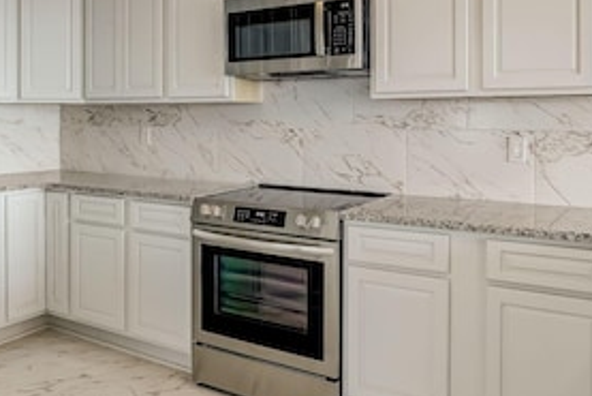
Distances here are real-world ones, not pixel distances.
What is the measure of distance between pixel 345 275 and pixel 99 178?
1.96 metres

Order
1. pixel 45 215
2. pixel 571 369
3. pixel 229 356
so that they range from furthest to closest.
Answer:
pixel 45 215 → pixel 229 356 → pixel 571 369

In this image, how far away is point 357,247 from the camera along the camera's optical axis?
2.76 meters

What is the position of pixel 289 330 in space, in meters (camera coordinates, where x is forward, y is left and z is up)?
(2.95, 0.04, -0.58)

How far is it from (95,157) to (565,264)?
3.02 meters

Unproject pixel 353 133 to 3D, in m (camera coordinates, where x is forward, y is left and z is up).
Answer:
(3.31, -0.28, 0.34)

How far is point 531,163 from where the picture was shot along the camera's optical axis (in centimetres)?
293

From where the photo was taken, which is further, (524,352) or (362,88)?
(362,88)

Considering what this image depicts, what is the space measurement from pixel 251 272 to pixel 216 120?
1122mm

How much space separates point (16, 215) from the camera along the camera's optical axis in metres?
3.59

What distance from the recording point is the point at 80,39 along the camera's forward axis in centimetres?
384

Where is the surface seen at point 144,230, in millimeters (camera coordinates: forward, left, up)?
(3406, 831, -164)

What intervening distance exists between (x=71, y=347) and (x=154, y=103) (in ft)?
4.91

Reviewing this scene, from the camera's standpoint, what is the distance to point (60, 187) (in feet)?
12.0

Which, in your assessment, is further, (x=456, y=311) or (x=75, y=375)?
(x=75, y=375)

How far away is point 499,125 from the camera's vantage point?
298 cm

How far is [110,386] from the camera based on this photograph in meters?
3.19

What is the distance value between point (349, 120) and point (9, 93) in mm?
2093

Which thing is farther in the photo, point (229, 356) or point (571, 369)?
point (229, 356)

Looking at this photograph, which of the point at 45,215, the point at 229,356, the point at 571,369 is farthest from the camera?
the point at 45,215

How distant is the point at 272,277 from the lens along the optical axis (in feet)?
9.70

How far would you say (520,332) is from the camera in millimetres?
2504

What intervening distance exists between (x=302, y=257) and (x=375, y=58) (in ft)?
3.17
